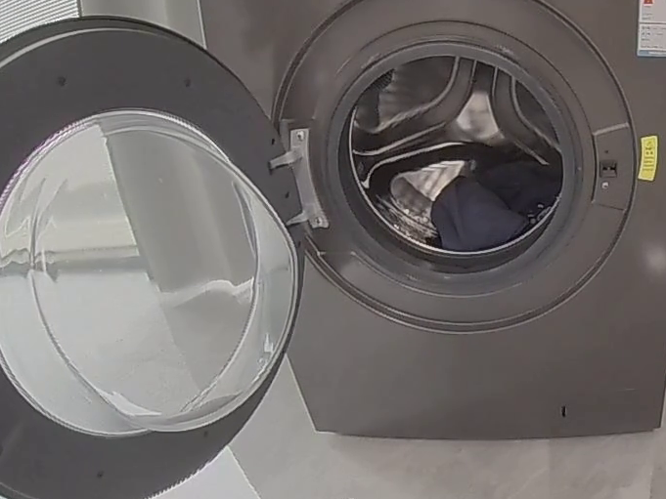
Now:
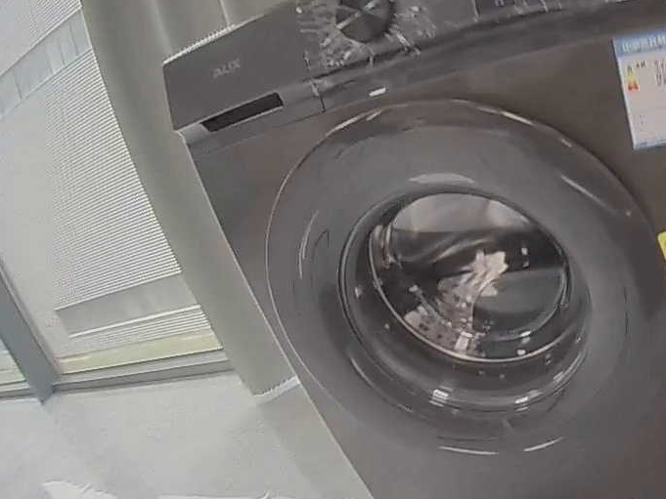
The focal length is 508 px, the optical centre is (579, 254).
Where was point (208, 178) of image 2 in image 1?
[211, 14]
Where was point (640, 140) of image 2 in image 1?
[643, 49]
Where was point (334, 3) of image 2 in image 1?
out of view
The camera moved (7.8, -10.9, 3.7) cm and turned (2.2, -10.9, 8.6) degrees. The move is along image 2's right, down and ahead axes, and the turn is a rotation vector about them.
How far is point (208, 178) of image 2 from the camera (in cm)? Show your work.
In image 1: (211, 14)
Lens distortion: too large to triangulate
Depth ≈ 52.7 cm
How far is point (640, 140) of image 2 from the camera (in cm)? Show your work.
In image 1: (643, 49)
Lens distortion: too large to triangulate
Depth ≈ 48.9 cm
